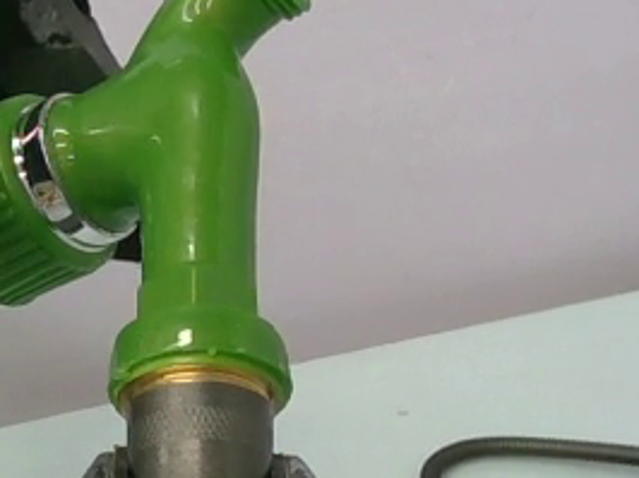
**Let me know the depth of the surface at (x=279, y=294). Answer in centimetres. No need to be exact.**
83 centimetres

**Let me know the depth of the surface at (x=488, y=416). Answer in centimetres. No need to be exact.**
70 centimetres

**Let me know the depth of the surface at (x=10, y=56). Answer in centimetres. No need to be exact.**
23 centimetres

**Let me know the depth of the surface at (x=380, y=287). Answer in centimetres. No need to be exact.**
85 centimetres

